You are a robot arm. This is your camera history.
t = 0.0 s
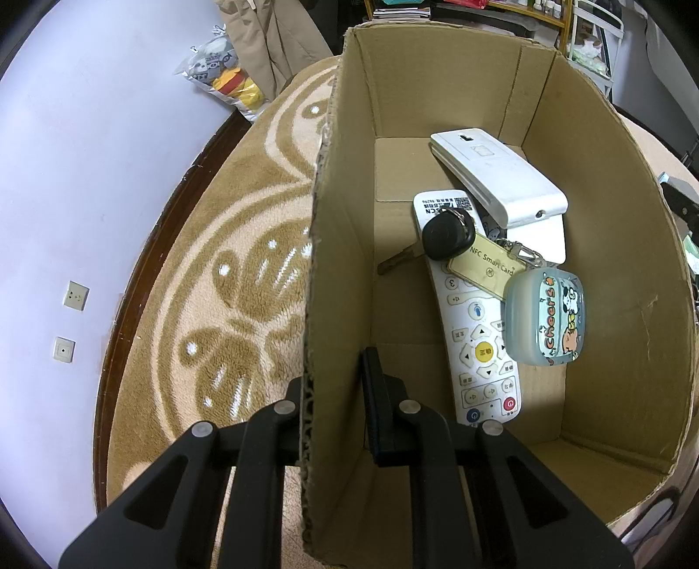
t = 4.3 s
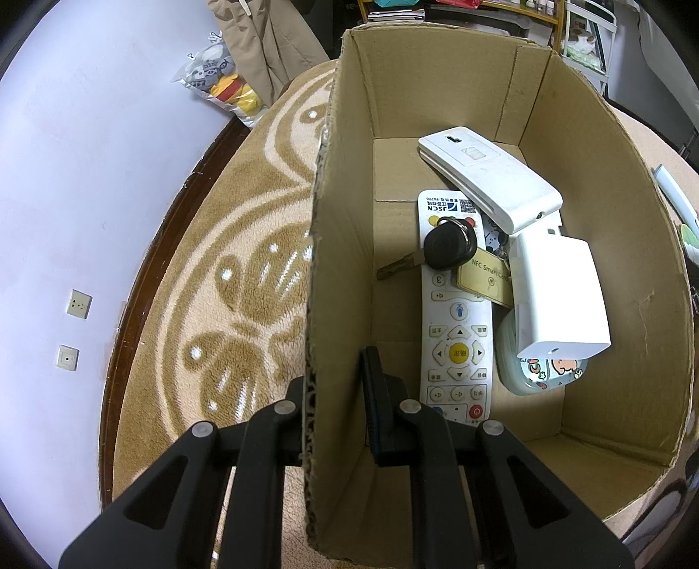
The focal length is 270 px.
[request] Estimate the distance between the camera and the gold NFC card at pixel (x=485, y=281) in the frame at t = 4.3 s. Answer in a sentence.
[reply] It's 138 mm away.
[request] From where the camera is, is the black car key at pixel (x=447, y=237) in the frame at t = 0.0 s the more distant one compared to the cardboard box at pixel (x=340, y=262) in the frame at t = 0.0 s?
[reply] Yes.
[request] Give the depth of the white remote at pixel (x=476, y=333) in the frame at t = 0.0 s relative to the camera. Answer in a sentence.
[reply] It's roughly 135 mm from the lens.
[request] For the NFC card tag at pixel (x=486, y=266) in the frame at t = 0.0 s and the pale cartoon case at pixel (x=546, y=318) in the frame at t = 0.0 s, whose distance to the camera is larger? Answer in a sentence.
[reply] The NFC card tag, it's more distant.
